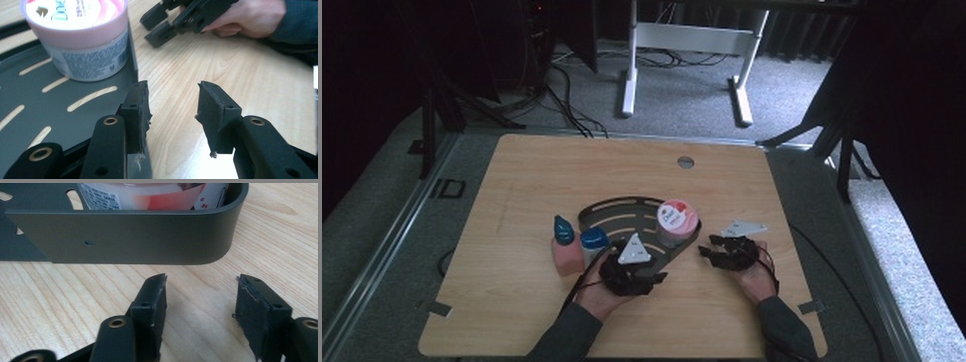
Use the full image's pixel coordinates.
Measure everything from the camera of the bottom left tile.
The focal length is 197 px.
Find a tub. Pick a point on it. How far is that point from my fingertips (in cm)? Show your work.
Where the fingertips would meet: at (198, 293), depth ~ 11.2 cm
Tub: at (150, 187), depth ~ 8.6 cm
Ahead = object depth - fingertip depth = 8.6 - 11.2 = -2.6 cm
Right of the fingertips ~ -2.3 cm
Down from the fingertips ~ -4.8 cm
Total distance = sqrt(ahead**2 + right**2 + down**2) = sqrt((-2.6)**2 + (-2.3)**2 + (-4.8)**2) = 5.9 cm
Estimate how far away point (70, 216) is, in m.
0.09
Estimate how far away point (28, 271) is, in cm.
12.4
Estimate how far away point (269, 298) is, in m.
0.07
